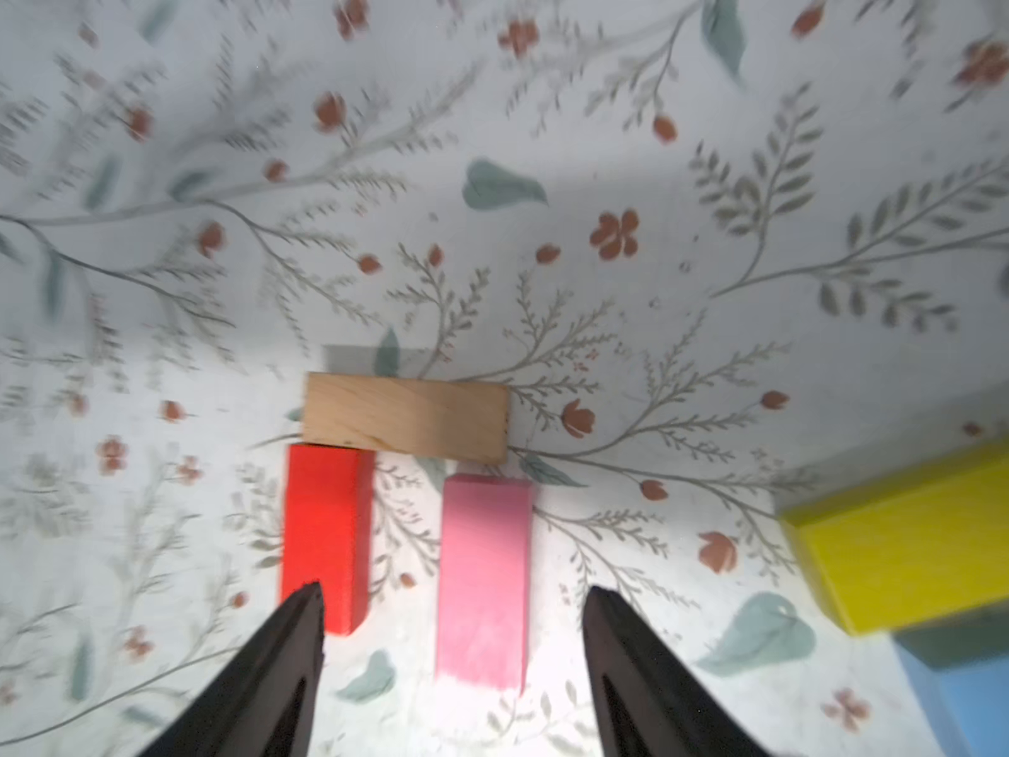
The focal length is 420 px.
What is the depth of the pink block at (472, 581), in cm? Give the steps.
True size ~ 2.9 cm
Opposite edges: (439, 580), (529, 584)
Size in pixels = sqrt((529 - 439)**2 + (584 - 580)**2) = 90 px
Depth = focal length * true size / size in pixels = 420 * 2.9 / 90 = 13.5 cm
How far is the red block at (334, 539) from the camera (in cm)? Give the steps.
True size ~ 3.1 cm
Opposite edges: (283, 537), (370, 541)
Size in pixels = sqrt((370 - 283)**2 + (541 - 537)**2) = 87 px
Depth = focal length * true size / size in pixels = 420 * 3.1 / 87 = 15.0 cm
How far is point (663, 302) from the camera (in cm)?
14.0
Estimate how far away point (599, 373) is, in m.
0.144
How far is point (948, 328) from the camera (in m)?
0.121
